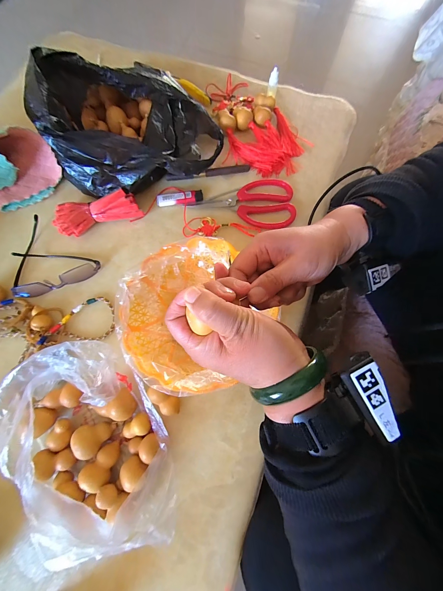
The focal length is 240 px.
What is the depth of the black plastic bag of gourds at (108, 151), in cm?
39.7
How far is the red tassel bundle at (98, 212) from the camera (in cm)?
40.4
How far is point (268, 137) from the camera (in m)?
0.45
